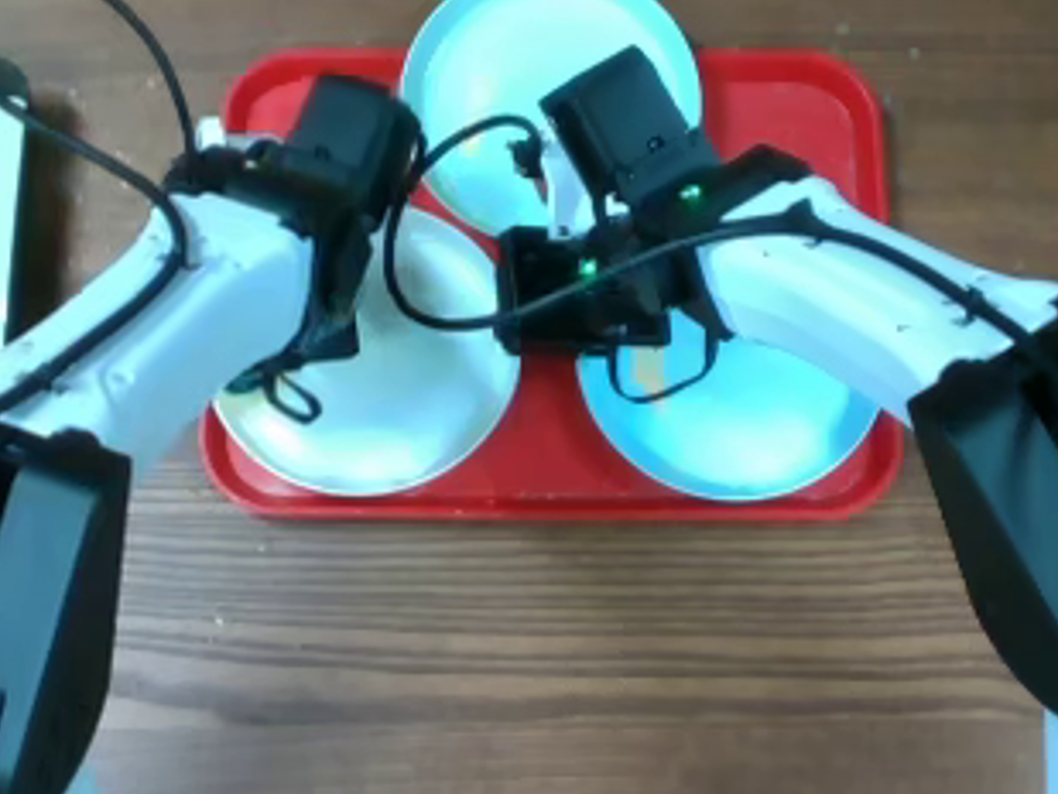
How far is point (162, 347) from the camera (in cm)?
53.2
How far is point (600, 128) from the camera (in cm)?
74.4
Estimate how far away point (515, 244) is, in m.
0.831
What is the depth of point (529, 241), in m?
0.836
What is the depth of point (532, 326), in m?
0.825
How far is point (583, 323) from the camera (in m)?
0.831
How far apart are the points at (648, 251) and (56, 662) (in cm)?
33.5
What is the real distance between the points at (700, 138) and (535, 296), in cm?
13.7
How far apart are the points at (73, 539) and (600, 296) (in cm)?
40.3
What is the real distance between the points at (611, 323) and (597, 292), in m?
0.023
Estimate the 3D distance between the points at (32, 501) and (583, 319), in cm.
41.9
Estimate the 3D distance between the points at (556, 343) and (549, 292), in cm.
2.8
